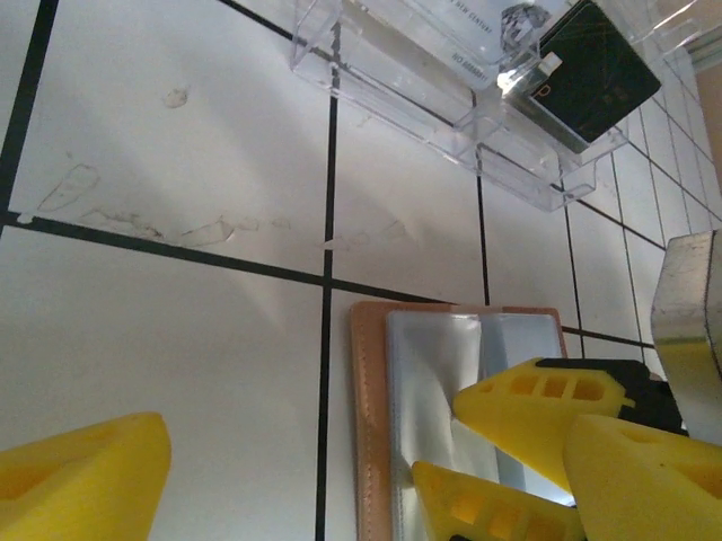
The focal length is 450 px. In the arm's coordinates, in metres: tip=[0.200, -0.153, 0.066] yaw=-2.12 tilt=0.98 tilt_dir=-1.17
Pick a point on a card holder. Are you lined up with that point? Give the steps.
Card holder: pixel (369, 428)
Where the gripper would land if lowered vertically: (240, 425)
Offset right in the image ≈ 0.050 m
Offset up in the image ≈ -0.002 m
Image right, in the arm's axes = (cos(yaw), sin(yaw)) = (cos(-2.12), sin(-2.12)) = (-0.522, -0.853)
Image up, in the arm's axes = (-sin(yaw), cos(yaw)) = (0.853, -0.522)
Move = offset right × image right + offset up × image up = 0.050 × (-0.522, -0.853) + (-0.002) × (0.853, -0.522) = (-0.028, -0.042) m
Target = tip + move = (0.200, -0.153) + (-0.028, -0.042) = (0.172, -0.195) m
Length of the move = √((-0.028)² + (-0.042)²) = 0.050 m
Lined up (within 0.02 m)? 0.050 ≥ 0.02, so no
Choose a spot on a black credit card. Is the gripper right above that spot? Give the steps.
Black credit card: pixel (592, 73)
Where the gripper would land if lowered vertically: (240, 425)
Offset right in the image ≈ 0.149 m
Offset up in the image ≈ 0.169 m
Image right, in the arm's axes = (cos(yaw), sin(yaw)) = (cos(-2.12), sin(-2.12)) = (-0.522, -0.853)
Image up, in the arm's axes = (-sin(yaw), cos(yaw)) = (0.853, -0.522)
Move = offset right × image right + offset up × image up = 0.149 × (-0.522, -0.853) + 0.169 × (0.853, -0.522) = (0.066, -0.215) m
Target = tip + move = (0.200, -0.153) + (0.066, -0.215) = (0.266, -0.368) m
Length of the move = √(0.066² + (-0.215)²) = 0.225 m
Lined up (within 0.02 m)? 0.225 ≥ 0.02, so no
